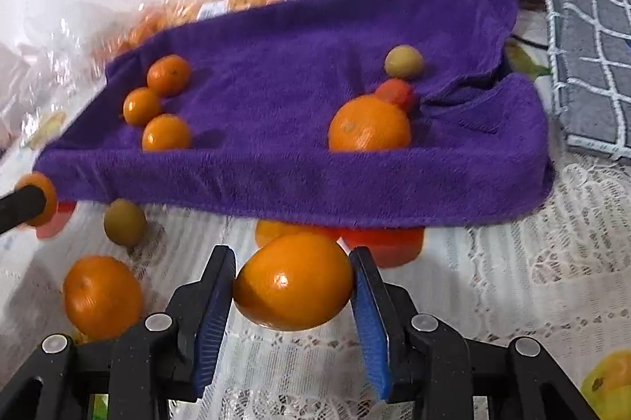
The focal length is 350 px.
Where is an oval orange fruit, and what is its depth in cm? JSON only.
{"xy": [295, 283], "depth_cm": 9.9}
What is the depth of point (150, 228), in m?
0.200
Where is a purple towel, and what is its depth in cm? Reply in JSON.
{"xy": [273, 71], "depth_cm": 27.9}
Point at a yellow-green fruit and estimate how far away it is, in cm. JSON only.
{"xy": [123, 219], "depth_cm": 18.4}
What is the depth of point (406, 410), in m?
0.099
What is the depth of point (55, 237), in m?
0.221
